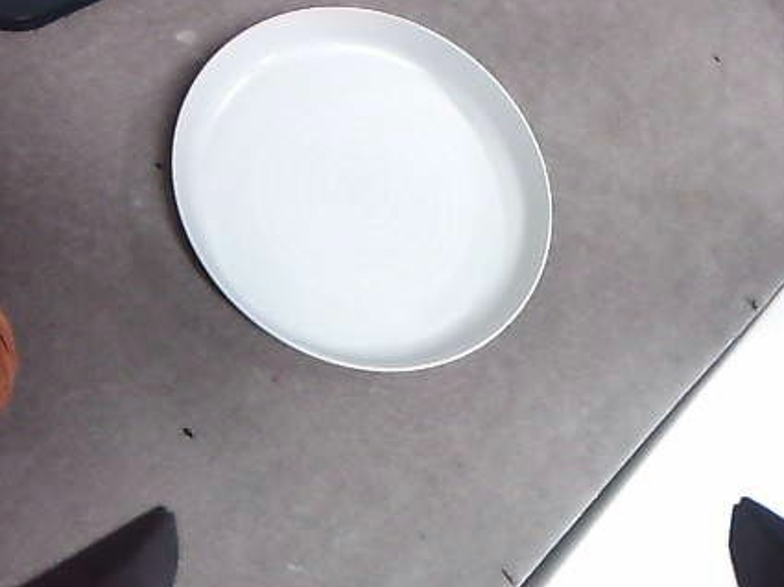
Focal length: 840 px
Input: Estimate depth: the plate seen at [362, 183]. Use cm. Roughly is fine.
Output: ~41 centimeters
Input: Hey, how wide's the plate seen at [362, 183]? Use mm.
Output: ~188 millimeters
